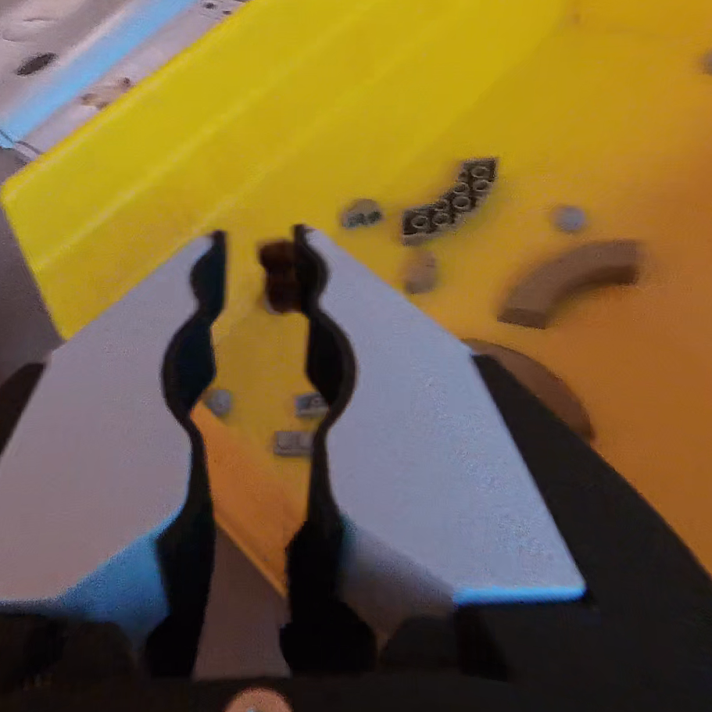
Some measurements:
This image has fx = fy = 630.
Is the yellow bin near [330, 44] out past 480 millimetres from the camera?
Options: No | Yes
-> No
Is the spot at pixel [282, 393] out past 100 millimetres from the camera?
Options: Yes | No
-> Yes
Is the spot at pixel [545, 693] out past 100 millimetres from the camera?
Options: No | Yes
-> No
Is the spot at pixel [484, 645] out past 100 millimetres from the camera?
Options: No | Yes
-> No
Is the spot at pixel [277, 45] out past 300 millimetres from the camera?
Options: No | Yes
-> No
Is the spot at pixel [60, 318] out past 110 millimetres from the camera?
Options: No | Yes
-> Yes
